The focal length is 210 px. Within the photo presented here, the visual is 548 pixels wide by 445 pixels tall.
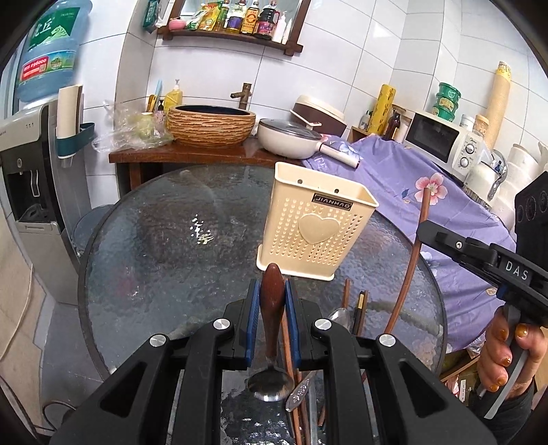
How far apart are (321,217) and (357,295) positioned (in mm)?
166

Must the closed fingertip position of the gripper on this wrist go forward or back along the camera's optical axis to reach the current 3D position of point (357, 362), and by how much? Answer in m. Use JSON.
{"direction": "back", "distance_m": 0.075}

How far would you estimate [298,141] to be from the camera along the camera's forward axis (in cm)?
76.7

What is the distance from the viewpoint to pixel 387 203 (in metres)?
0.760

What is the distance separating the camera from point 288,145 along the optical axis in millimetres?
776

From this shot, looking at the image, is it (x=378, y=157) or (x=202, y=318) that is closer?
(x=202, y=318)

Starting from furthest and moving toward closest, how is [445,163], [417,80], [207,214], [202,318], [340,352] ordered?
[417,80], [445,163], [207,214], [202,318], [340,352]

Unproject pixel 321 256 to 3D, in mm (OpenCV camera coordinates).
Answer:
(73, 40, 311)

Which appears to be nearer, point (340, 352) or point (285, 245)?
point (340, 352)

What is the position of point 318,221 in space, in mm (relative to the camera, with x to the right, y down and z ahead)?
(58, -11, 270)

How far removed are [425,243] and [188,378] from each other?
17.3 centimetres

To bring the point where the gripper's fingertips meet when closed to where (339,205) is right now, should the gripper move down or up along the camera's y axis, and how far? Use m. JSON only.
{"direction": "up", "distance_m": 0.066}

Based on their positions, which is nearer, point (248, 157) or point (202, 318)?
point (202, 318)

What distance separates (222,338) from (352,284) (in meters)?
0.324

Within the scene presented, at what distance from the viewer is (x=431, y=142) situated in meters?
0.770

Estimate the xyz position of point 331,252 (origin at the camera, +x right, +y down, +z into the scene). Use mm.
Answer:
(87, 33, 306)

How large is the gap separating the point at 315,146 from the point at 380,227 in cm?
44.4

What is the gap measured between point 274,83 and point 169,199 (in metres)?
0.943

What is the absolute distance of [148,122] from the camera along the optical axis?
646mm

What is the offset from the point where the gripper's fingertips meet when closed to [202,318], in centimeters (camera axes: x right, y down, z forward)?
(-9.0, 7.7, 10.8)

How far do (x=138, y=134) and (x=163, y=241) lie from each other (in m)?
0.585

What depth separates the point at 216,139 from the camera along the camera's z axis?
0.715 metres

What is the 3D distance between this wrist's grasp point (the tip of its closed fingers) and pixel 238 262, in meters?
0.211

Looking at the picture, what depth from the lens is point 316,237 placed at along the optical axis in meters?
0.285

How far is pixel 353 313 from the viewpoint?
0.968 feet

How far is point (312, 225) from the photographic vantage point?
0.897ft

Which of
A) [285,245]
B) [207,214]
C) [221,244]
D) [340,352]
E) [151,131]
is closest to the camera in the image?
[340,352]
